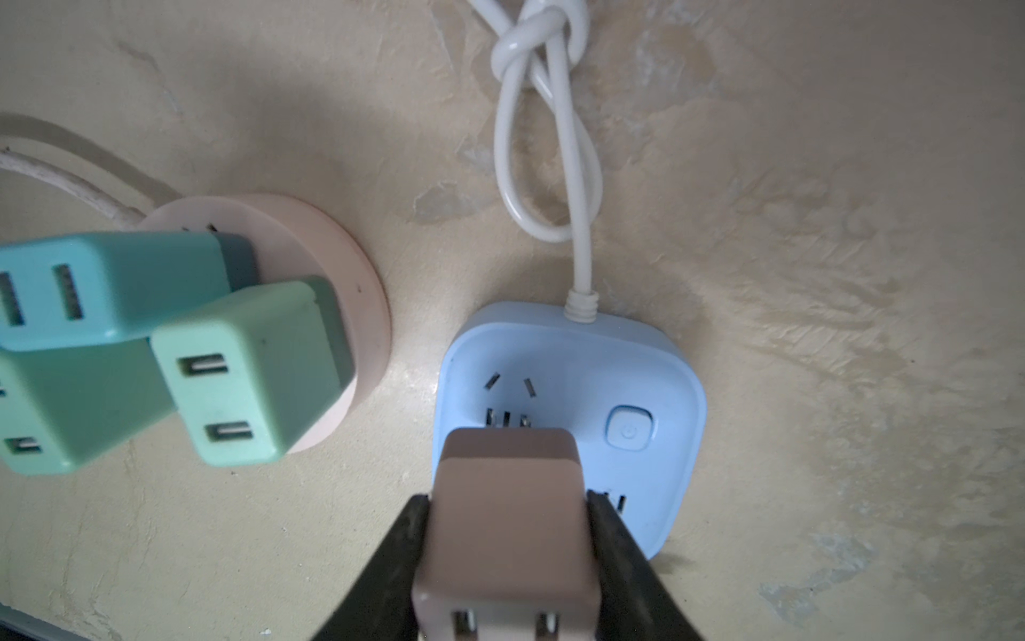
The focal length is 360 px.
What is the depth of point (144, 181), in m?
0.16
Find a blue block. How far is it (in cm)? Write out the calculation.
Pixel: (553, 343)
Edge pixels: (443, 359), (696, 460)
Apparent span = √((696 − 443)² + (460 − 359)²) = 272 px
Physical span ≈ 9.7 cm
Depth = focal length × physical span ÷ apparent span = 360 × 9.7 ÷ 272 = 12.8 cm
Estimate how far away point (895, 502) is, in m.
0.16
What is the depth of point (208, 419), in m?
0.09
